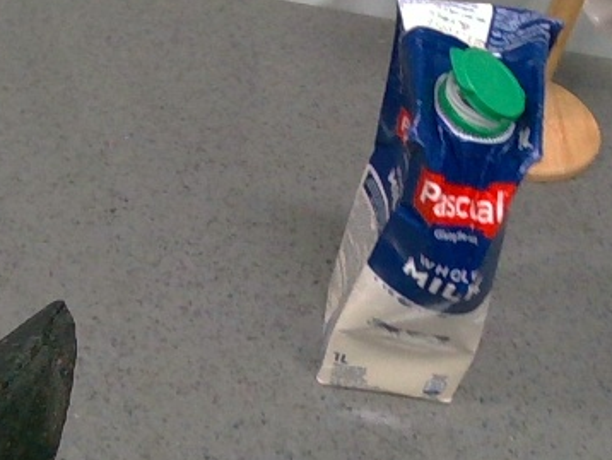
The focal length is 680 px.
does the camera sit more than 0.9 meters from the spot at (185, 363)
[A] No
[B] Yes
A
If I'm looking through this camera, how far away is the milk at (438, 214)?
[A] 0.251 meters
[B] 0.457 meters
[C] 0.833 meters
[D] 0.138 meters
A
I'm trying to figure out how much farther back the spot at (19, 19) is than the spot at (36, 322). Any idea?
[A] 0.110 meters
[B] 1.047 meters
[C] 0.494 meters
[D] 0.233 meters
C
